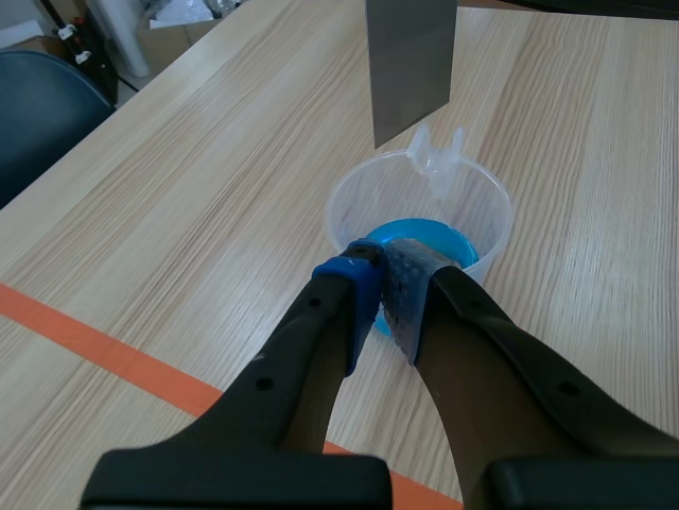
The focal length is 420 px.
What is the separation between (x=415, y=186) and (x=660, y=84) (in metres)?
0.310

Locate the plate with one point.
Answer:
(411,65)

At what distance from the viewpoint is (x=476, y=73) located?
43.3 centimetres

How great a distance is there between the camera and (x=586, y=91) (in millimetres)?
393

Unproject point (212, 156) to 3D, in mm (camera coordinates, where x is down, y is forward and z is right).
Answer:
(-102, 403, -126)

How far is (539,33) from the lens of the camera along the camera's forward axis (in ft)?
1.530

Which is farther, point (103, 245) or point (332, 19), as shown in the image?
point (332, 19)

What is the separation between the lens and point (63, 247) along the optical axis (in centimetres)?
35.3

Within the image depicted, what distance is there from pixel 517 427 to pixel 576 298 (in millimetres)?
231

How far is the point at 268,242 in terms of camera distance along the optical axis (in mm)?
327

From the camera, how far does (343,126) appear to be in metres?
0.406

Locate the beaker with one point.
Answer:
(351, 197)

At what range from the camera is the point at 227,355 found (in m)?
0.273

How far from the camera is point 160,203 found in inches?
14.60

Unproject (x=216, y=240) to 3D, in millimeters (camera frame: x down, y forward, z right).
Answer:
(-18, 336, -101)

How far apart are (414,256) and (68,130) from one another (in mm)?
500

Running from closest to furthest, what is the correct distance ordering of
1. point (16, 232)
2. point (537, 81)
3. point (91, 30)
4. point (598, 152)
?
1. point (598, 152)
2. point (16, 232)
3. point (537, 81)
4. point (91, 30)

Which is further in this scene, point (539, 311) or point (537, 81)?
point (537, 81)

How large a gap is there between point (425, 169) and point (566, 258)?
0.124m
